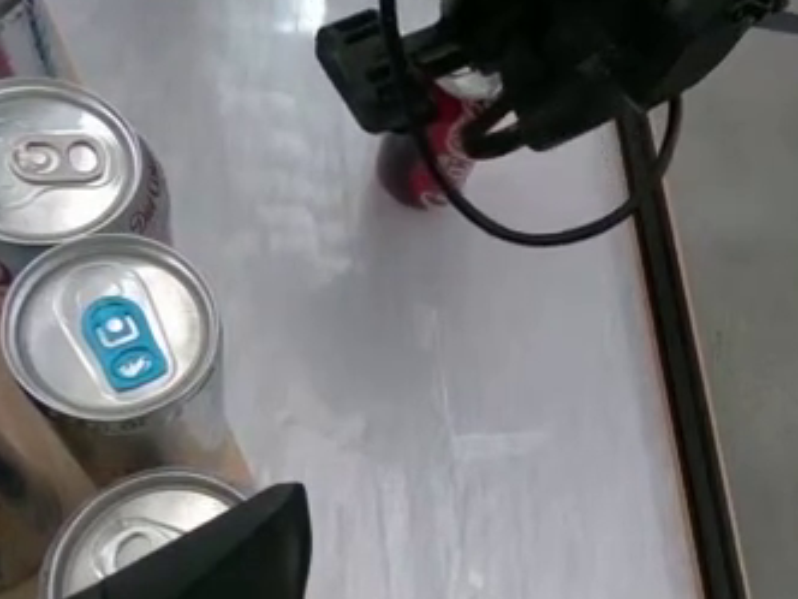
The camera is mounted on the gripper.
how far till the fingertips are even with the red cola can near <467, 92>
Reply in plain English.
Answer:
The forward offset of the red cola can near <467, 92> from the gripper's fingertips along the approach axis is 32.6 cm.
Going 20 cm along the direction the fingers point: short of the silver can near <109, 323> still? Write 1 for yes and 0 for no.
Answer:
0
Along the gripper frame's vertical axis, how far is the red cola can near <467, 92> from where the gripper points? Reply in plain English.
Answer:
For the arm to point straight at the red cola can near <467, 92>, its up/down shift in the tool frame is 6.0 cm up.
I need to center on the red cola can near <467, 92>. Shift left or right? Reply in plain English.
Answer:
Measured against the claw, the red cola can near <467, 92> lies left.
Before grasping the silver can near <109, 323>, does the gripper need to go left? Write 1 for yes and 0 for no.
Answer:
1
